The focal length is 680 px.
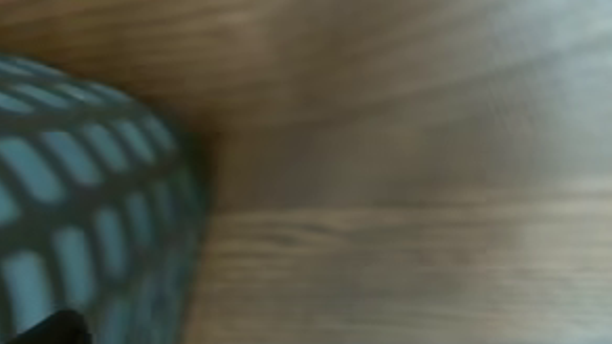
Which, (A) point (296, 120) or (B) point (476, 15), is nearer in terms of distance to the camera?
(B) point (476, 15)

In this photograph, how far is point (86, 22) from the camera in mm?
331

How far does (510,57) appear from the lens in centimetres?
28.5

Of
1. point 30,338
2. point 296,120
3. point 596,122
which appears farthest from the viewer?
point 296,120

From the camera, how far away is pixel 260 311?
34.4cm

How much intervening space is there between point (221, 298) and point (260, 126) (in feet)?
0.30

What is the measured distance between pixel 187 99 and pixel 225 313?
0.11m

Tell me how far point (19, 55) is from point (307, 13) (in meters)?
0.15

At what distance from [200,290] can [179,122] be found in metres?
0.09

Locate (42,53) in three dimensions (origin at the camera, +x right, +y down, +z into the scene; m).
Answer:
(-0.129, -0.059, 0.341)

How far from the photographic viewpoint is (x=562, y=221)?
296 mm

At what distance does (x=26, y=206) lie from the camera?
8.89 inches

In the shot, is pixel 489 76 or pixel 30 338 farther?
pixel 489 76

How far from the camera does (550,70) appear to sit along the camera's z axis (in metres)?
0.28

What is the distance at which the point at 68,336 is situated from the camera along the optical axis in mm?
95

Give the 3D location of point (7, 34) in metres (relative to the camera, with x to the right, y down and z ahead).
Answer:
(-0.148, -0.069, 0.344)

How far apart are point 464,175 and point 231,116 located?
0.11 metres

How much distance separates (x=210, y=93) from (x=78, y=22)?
0.07m

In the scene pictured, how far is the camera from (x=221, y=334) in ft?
1.16

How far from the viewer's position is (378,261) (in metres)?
0.32

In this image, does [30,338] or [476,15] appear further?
[476,15]

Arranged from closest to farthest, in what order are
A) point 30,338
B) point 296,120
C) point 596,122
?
point 30,338 → point 596,122 → point 296,120

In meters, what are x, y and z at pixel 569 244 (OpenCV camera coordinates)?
(0.116, 0.032, 0.297)
